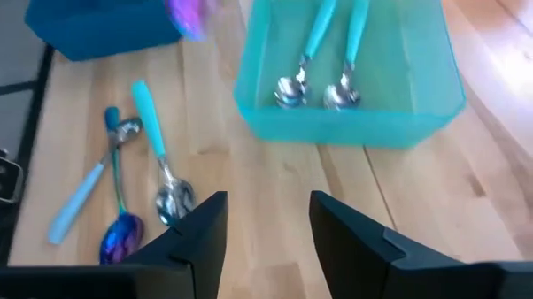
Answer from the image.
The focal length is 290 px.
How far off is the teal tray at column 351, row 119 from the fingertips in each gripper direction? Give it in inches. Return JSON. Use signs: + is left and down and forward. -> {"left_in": -2.9, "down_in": -0.1, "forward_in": 5.5}
